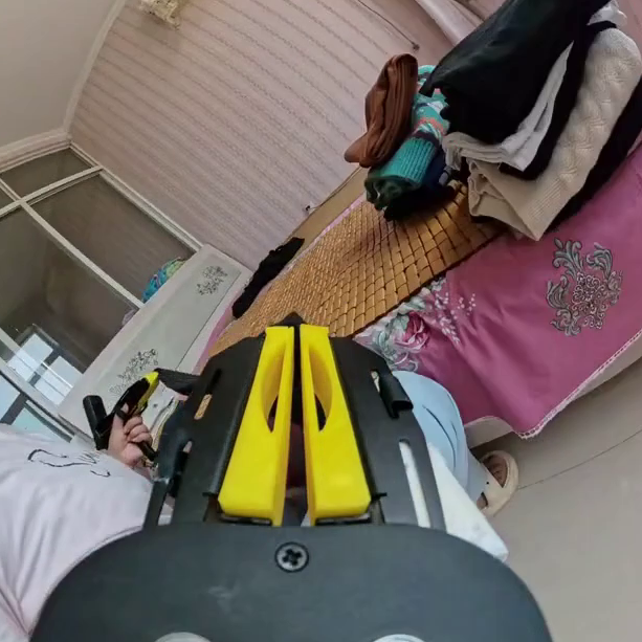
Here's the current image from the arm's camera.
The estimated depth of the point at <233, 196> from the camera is 2.5 metres.
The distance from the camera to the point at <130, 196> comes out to 2.4 metres.
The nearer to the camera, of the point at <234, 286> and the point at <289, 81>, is the point at <289, 81>.
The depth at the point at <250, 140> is 2.2 metres.
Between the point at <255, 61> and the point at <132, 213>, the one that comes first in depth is the point at <255, 61>.
